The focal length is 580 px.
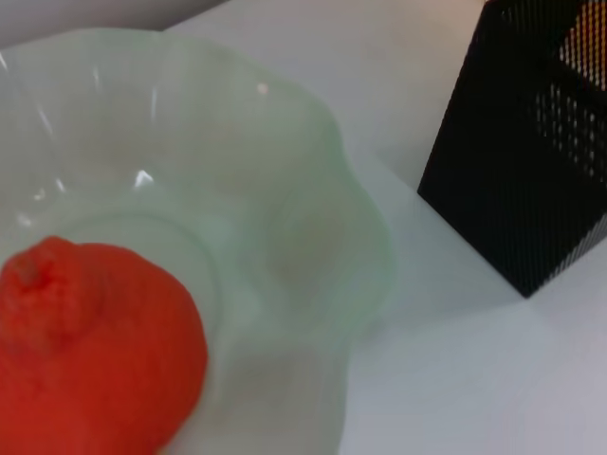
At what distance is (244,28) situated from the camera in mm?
336

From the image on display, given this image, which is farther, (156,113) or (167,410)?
(156,113)

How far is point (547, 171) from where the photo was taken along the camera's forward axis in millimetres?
202

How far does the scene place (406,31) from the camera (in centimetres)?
33.7

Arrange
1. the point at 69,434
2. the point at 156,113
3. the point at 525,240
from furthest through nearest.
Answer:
1. the point at 156,113
2. the point at 525,240
3. the point at 69,434

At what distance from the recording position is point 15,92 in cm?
24.8

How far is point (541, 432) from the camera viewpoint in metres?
0.225

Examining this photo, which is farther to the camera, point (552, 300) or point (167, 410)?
point (552, 300)

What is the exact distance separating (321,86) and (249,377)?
6.45 inches

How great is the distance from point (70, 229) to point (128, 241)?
1.07 inches

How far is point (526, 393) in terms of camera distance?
0.763 ft

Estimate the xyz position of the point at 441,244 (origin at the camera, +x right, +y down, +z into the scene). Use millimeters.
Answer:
(66, 6, 267)

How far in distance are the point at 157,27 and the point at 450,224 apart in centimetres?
21.1

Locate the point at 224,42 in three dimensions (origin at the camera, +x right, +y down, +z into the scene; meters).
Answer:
(-0.041, -0.107, 0.330)

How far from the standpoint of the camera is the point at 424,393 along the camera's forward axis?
23.2 centimetres

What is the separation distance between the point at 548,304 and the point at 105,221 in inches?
7.91

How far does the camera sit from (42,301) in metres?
0.159

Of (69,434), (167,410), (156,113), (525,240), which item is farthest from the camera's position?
(156,113)

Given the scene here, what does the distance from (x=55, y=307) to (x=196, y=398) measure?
0.075 m

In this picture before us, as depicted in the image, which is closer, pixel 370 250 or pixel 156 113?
pixel 370 250

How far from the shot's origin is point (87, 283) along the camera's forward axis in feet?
0.548

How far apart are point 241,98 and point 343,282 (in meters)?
0.094

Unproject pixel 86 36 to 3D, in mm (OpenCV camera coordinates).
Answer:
(-89, -83, 248)
